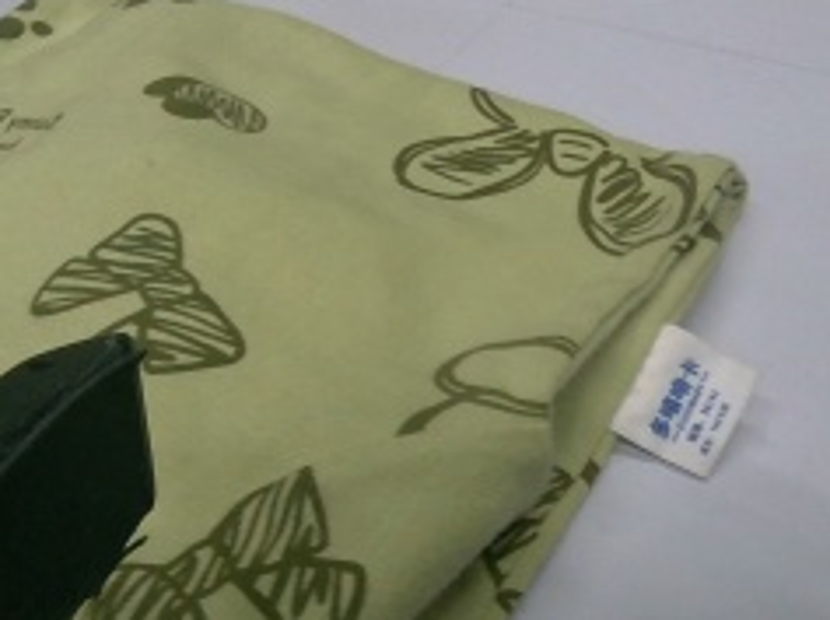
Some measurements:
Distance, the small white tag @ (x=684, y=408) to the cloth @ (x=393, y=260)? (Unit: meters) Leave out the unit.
0.069

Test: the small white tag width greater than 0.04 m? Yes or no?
No

